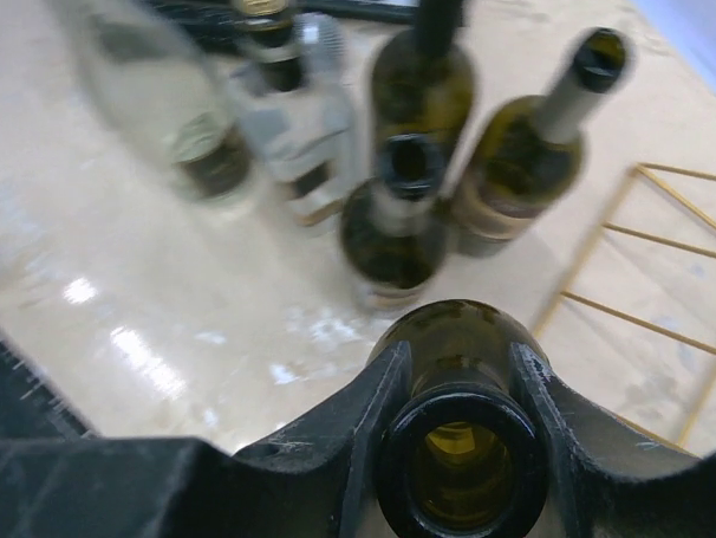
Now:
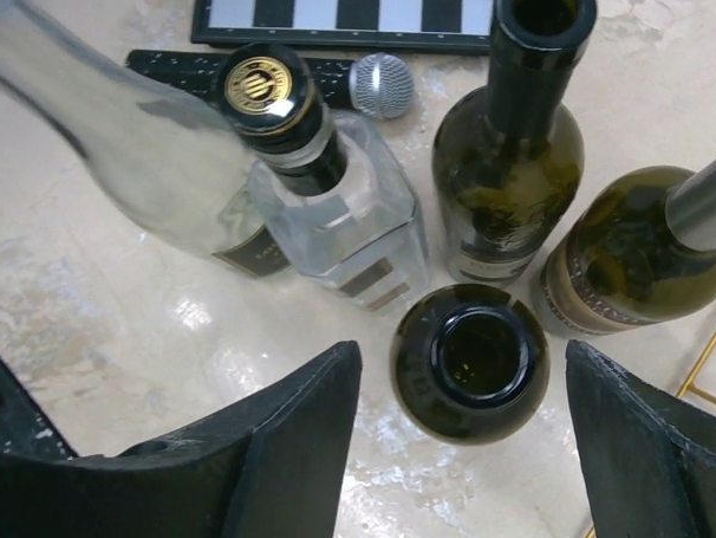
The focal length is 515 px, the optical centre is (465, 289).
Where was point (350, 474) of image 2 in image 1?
[287, 371]
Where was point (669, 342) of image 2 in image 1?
[550, 260]
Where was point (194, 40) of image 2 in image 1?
out of view
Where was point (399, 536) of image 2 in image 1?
hidden
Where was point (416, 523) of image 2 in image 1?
hidden
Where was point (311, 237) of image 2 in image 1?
[276, 130]
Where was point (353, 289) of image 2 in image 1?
[303, 187]
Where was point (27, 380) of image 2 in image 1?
out of view
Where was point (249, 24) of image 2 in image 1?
out of view
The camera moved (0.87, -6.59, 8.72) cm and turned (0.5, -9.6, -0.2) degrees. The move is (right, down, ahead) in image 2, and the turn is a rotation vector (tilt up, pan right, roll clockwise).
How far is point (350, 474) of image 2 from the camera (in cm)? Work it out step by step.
Same point in image 1: (287, 371)
Lens distortion: small
Corrected for the turn = (287, 371) rotated by (-0.5, 9.6, 0.2) degrees = (379, 372)
Shift in y = 372 - 474 = -102 px
Pixels from centre = 372 - 289 = 83 px
Depth = (focal length * move down - pixels from centre * move ahead) / shift = (515 * (-6.59) - 83 * 8.72) / (-102) = (-3393.85 - 723.76) / (-102) = -4117.61 / (-102) = 40.4 cm
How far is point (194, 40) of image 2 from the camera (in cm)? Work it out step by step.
Same point in image 1: out of view, so can't triangulate
Depth ~ 42.9 cm
